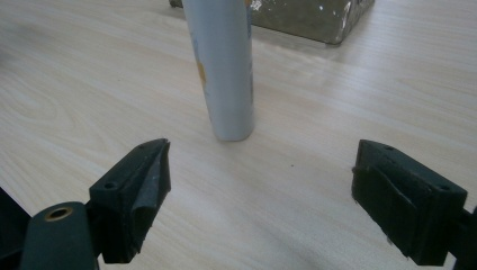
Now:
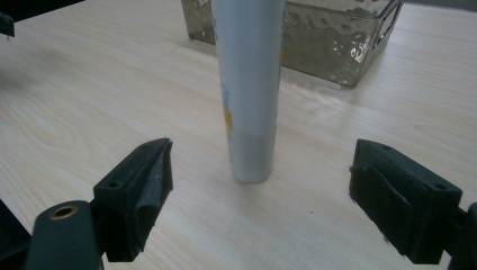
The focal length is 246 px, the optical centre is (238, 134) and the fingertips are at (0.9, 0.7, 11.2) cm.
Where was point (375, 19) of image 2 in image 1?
out of view
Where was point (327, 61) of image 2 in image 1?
[311, 20]
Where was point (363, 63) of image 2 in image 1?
[347, 19]
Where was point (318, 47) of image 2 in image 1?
[301, 6]
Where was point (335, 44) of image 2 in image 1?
[318, 2]
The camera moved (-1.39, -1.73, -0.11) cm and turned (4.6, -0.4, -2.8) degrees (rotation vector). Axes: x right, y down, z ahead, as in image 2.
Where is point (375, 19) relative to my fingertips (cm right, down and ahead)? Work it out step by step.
Same point in image 1: out of view, so can't triangulate
Depth by eye ≈ 21.3 cm
Right of the camera ≈ 12.0 cm
Down from the camera ≈ -10.1 cm
Offset = (right, down, depth) − fingertips = (12.0, -10.1, 21.3) − (0.9, 0.7, 11.2) = (11.1, -10.8, 10.1) cm
Between the fingers? no
